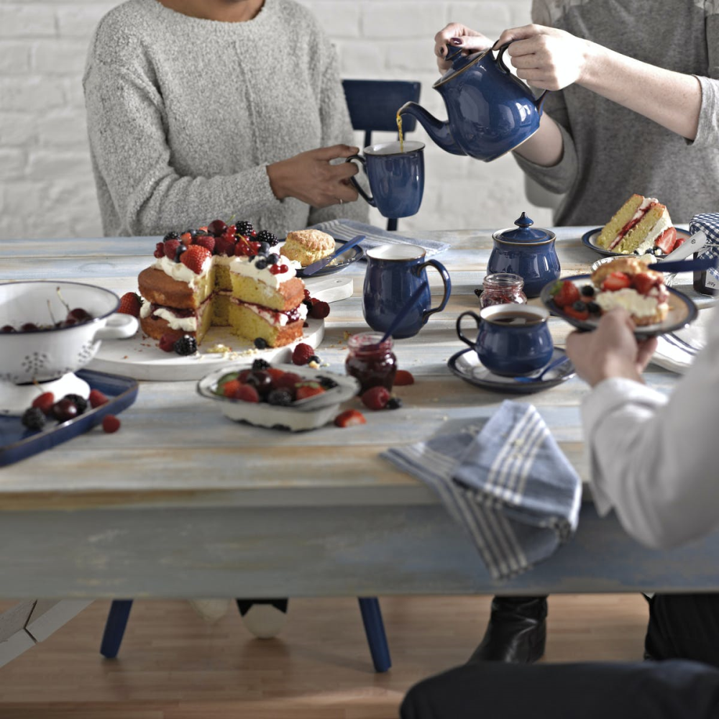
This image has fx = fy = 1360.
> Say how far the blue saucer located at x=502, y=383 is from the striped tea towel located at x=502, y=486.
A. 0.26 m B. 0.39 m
A
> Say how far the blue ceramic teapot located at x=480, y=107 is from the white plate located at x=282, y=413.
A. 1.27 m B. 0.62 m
B
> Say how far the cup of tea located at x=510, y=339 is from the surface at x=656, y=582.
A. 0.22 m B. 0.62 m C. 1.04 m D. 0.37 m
D
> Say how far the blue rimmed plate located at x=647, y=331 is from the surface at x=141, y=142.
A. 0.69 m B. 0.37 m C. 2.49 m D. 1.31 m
D
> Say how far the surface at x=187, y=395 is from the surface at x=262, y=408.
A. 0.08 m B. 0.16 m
B
